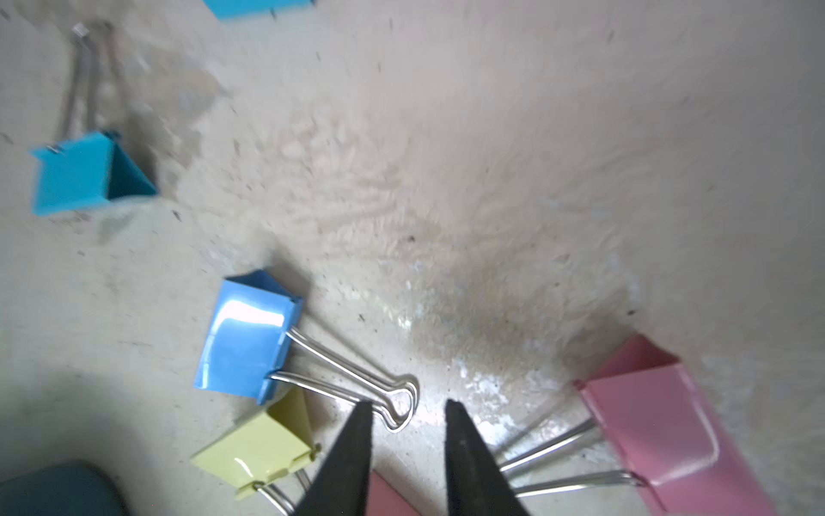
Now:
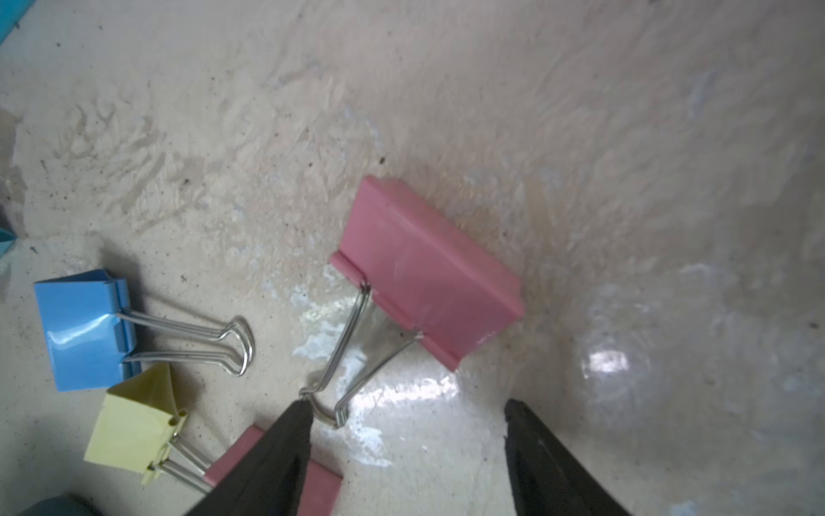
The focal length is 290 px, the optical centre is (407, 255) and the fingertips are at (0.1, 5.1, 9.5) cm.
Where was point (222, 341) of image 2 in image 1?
[388, 393]
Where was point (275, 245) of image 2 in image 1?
[484, 332]
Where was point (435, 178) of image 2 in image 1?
[675, 346]
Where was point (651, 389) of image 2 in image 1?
out of view
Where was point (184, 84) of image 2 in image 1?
[451, 159]
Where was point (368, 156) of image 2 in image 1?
[618, 303]
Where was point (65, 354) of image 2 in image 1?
[221, 351]
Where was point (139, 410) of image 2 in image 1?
[283, 436]
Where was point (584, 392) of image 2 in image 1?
out of view
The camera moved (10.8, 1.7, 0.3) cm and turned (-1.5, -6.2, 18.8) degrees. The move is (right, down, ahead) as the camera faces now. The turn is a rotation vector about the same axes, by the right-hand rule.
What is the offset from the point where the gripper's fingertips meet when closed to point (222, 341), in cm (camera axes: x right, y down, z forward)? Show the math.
In image 1: (388, 393)
Lens distortion: small
With the camera's turn undone = (388, 393) rotated by (1.5, 6.2, -18.8) degrees = (463, 379)
Shift in x = 463 - 222 = 241 px
Pixels from centre = 463 - 407 = 56 px
Depth = (focal length · move right - pixels from centre · move ahead) / shift = (290 · 10.8 - 56 · 0.3) / 241 = (3132 - 16.8) / 241 = 3115.2 / 241 = 12.9 cm
Right of the camera ≈ -8.3 cm
Down from the camera ≈ 3.6 cm
From the fingertips = (right, down, depth) - fingertips = (-8.3, 3.6, 12.9) - (0.1, 5.1, 9.5) = (-8.4, -1.5, 3.4) cm
Between the fingers? no
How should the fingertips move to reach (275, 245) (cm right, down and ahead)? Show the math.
In image 1: (484, 332)
Lens distortion: small
With the camera's turn undone = (484, 332) rotated by (1.5, 6.2, -18.8) degrees = (538, 292)
Shift in x = 538 - 275 = 263 px
Pixels from centre = 538 - 407 = 131 px
Depth = (focal length · move right - pixels from centre · move ahead) / shift = (290 · 10.8 - 131 · 0.3) / 263 = (3132 - 39.3) / 263 = 3092.7 / 263 = 11.8 cm
Right of the camera = (x - centre x) · depth / focal length = (275 - 407) · 11.8 / 290 = -5.4 cm
Down from the camera = (y - centre y) · depth / focal length = (245 - 255) · 11.8 / 290 = -0.4 cm
From the fingertips = (right, down, depth) - fingertips = (-5.4, -0.4, 11.8) - (0.1, 5.1, 9.5) = (-5.5, -5.5, 2.3) cm
Between the fingers? no
